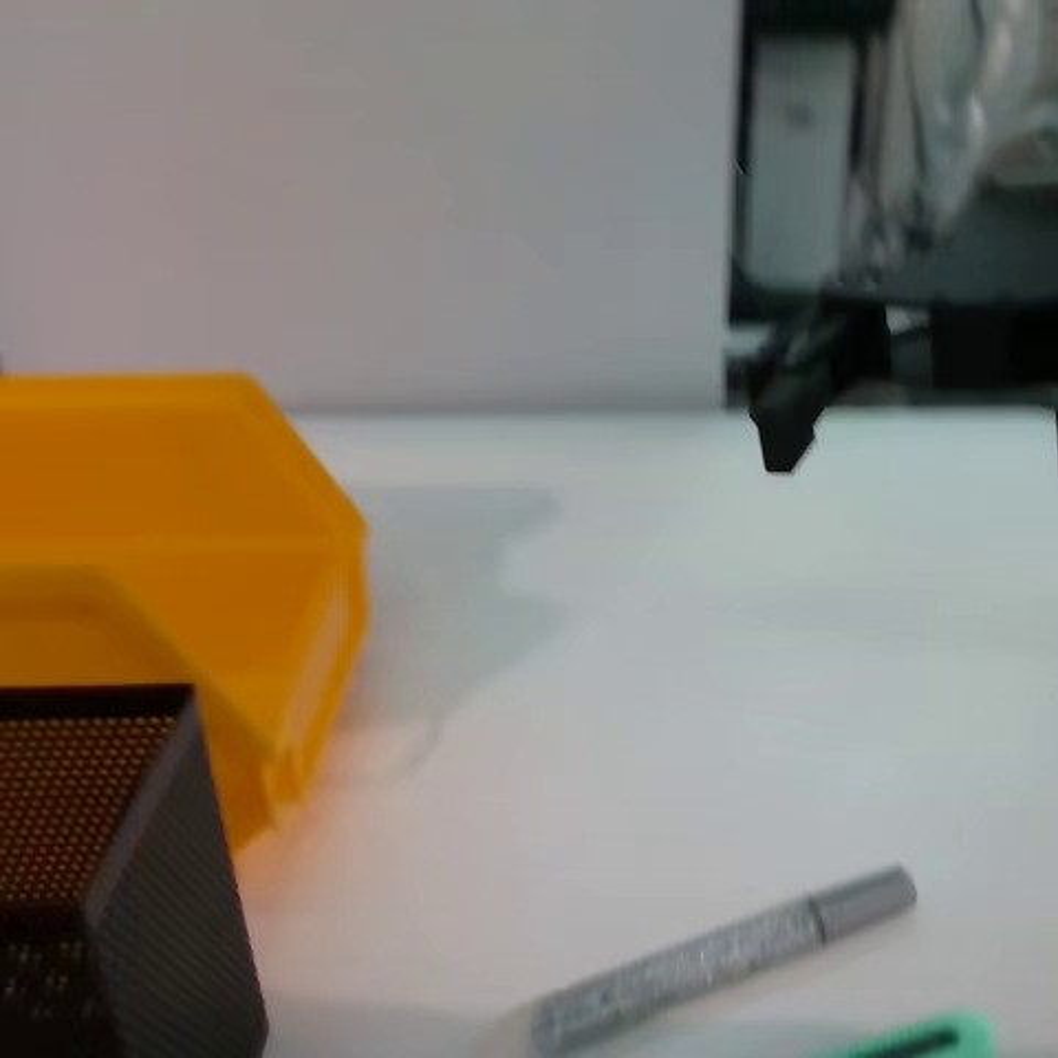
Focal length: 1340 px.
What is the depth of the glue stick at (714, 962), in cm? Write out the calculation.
Physical span ≈ 1.4 cm
Endpoints: (703, 935), (725, 986)
Span in pixels = √((725 - 703)² + (986 - 935)²) = 56 px
Depth = focal length × physical span / span in pixels = 1340 × 1.4 / 56 = 33.5 cm
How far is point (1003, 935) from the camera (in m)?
0.380
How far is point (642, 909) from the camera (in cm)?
39.0
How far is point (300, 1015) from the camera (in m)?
0.357
